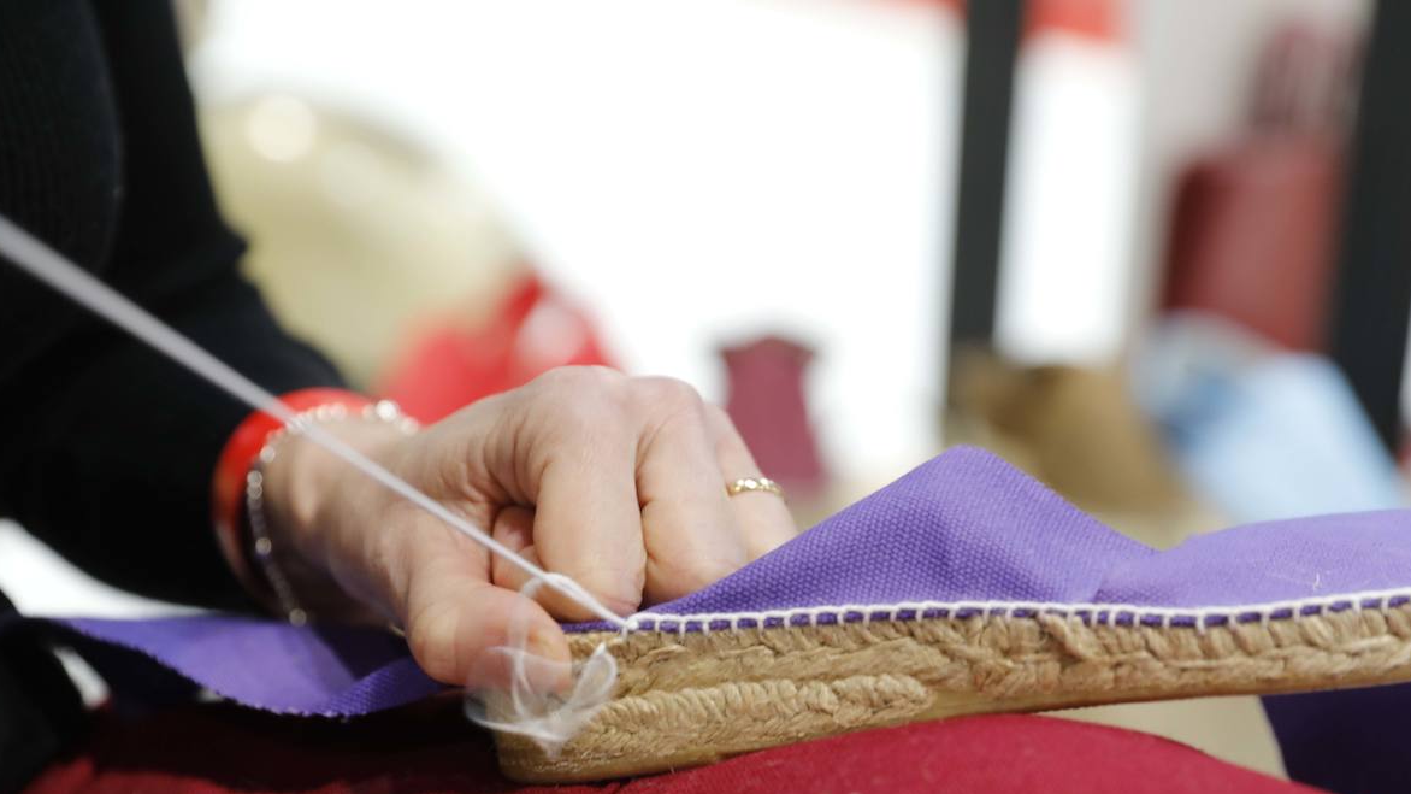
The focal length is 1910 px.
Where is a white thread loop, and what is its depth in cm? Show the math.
Position in the image: (538, 686)
Edges: (482, 727), (603, 643)
Apparent size = √((603 - 482)² + (727 - 643)²) = 147 px
Real size ≈ 3.2 cm
Depth = focal length × real size / apparent size = 1910 × 3.2 / 147 = 41.6 cm
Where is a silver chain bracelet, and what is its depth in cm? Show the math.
Position in the image: (260, 492)
Edges: (259, 570), (344, 406)
Apparent size = √((344 - 259)² + (570 - 406)²) = 185 px
Real size ≈ 5.3 cm
Depth = focal length × real size / apparent size = 1910 × 5.3 / 185 = 54.7 cm
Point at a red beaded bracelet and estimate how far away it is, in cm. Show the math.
Position in the image: (241, 472)
Edges: (218, 543), (308, 388)
Apparent size = √((308 - 218)² + (543 - 388)²) = 179 px
Real size ≈ 5.3 cm
Depth = focal length × real size / apparent size = 1910 × 5.3 / 179 = 56.6 cm
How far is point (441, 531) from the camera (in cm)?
45.1
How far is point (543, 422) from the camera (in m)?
0.441
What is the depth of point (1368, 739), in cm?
45.5
